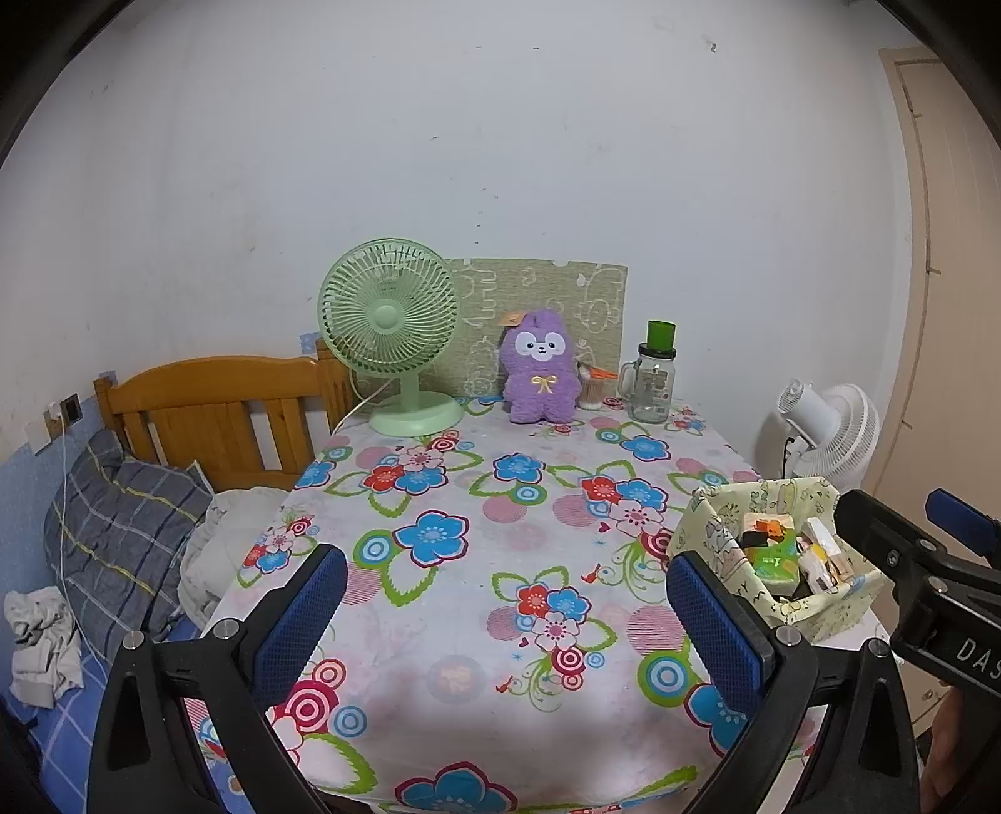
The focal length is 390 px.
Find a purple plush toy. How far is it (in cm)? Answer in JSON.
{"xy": [537, 351], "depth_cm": 67.0}
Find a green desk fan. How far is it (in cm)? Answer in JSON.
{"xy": [387, 309], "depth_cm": 49.5}
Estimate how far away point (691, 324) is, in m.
0.750
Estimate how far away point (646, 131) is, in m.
0.561
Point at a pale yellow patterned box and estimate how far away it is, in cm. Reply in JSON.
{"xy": [707, 530], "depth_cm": 29.1}
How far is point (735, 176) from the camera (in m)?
0.592
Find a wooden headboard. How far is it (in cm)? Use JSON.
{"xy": [196, 408], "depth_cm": 73.5}
